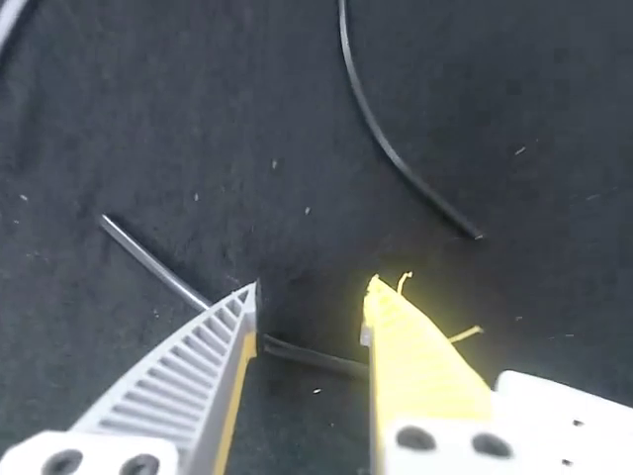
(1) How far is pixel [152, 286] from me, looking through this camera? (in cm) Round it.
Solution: 15
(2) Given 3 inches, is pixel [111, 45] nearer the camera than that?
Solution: no
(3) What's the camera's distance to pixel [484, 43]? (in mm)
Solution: 175
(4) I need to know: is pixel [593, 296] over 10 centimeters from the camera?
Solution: yes
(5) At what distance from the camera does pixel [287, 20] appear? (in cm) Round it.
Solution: 17
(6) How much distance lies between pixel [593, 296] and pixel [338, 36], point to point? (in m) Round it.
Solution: 0.13
